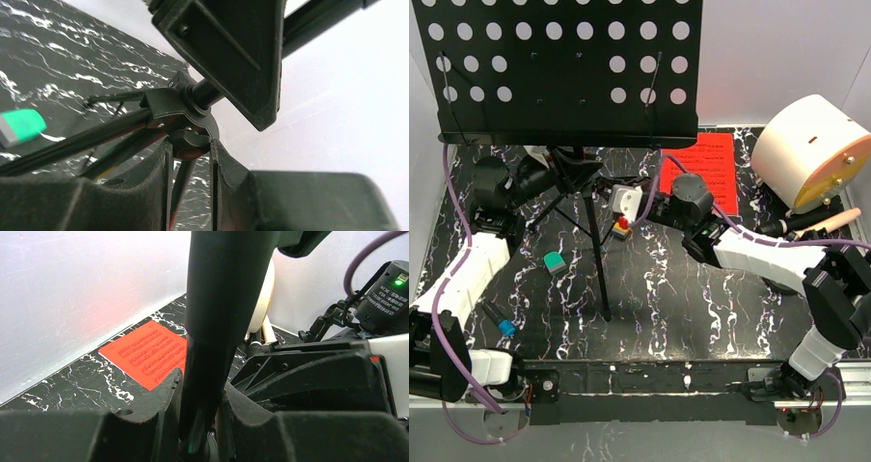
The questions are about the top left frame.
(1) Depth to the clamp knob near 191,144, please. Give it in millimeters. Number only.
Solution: 128
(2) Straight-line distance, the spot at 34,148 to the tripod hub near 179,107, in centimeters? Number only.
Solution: 29
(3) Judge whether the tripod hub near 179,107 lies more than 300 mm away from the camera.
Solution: No.
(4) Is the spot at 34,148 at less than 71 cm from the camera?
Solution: Yes.
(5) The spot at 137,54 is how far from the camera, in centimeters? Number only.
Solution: 60
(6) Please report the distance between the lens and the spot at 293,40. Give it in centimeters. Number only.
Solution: 11
